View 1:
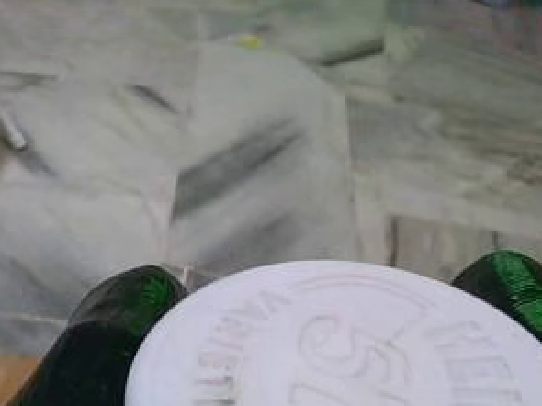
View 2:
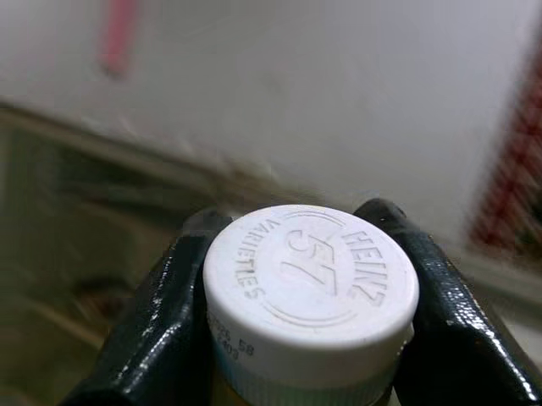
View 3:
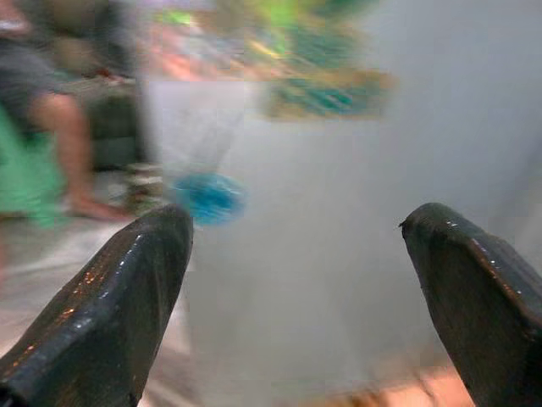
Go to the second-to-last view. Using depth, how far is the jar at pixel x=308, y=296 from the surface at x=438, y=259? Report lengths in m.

0.03 m

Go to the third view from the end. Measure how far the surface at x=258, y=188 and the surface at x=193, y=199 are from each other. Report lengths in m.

0.12 m

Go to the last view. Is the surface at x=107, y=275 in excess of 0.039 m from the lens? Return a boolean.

True

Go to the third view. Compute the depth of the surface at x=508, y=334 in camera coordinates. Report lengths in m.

0.06 m

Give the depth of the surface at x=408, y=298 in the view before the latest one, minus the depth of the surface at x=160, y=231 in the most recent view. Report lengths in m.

-0.02 m

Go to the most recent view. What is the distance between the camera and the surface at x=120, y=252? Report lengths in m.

0.07 m

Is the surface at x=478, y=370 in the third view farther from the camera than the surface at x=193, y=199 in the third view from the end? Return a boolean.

False

